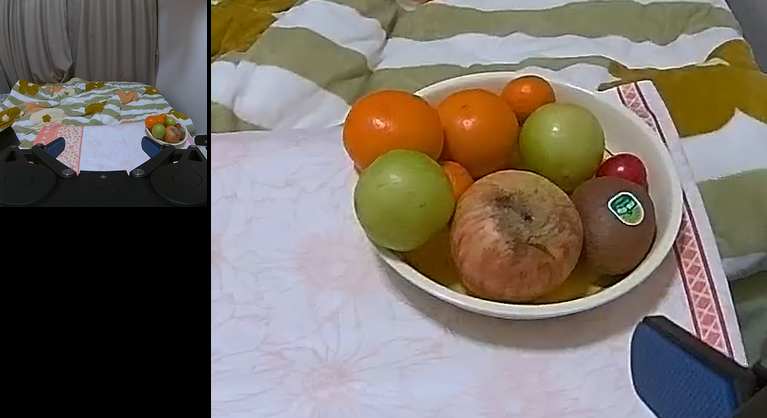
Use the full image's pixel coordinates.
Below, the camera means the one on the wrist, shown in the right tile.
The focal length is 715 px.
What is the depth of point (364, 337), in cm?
38.9
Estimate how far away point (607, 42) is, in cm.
88.2
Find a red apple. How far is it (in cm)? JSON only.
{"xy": [517, 234], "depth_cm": 35.5}
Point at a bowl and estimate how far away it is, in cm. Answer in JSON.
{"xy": [669, 228], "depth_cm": 39.3}
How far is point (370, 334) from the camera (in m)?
0.392
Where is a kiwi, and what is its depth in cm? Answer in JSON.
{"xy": [613, 224], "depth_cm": 38.4}
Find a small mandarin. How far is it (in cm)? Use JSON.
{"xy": [528, 96], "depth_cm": 46.7}
